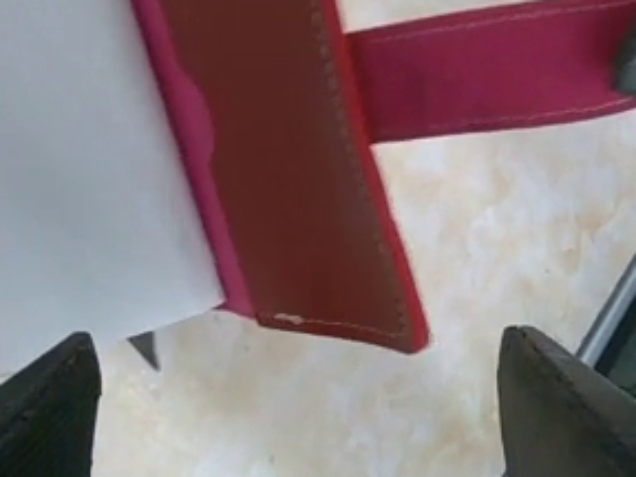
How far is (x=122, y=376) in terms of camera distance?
0.322 metres

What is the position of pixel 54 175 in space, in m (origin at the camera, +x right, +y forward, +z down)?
(-0.056, 0.201, -0.013)

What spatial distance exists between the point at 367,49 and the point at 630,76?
1.76 inches

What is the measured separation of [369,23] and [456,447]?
187 millimetres

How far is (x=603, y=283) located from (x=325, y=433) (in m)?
0.191

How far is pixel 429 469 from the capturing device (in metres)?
0.412

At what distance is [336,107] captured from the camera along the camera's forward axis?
165mm

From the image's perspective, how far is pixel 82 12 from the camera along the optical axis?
19.4 cm

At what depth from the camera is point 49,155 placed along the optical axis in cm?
20.1

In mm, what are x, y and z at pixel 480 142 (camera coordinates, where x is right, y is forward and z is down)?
(74, 435, -44)

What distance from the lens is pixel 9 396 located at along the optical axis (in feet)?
0.368

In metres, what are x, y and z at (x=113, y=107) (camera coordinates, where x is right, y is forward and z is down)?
(-0.043, 0.198, -0.027)

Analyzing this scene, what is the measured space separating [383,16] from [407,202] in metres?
0.079

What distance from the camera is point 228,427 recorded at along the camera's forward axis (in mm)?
348

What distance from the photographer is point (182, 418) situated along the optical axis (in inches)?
13.26

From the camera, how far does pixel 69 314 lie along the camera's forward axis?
0.207 m
